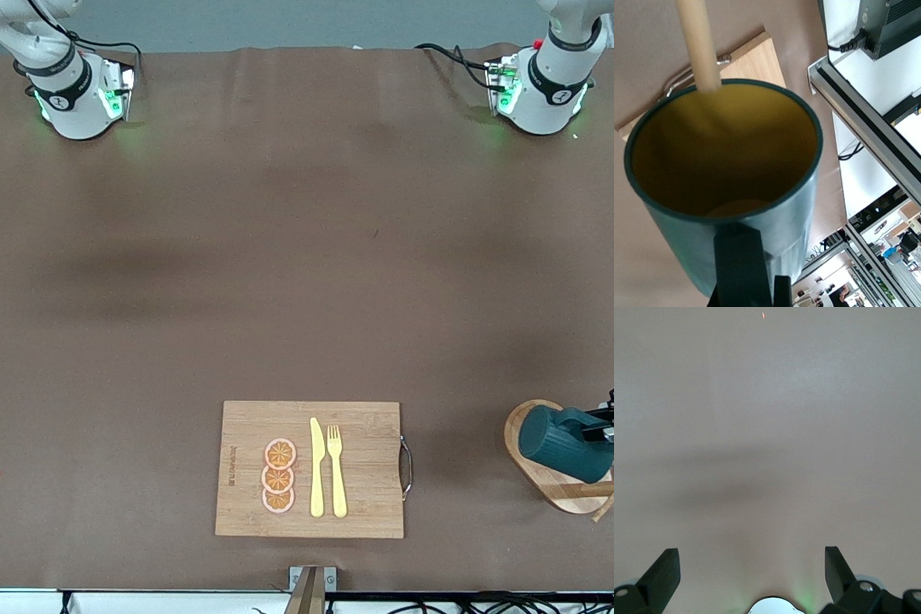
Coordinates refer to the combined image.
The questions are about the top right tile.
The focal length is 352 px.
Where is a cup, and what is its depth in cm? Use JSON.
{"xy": [723, 163], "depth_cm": 19.2}
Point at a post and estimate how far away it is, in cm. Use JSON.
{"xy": [693, 23], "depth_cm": 12.7}
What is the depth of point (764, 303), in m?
0.12
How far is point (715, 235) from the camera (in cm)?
12.4
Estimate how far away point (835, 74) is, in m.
0.59
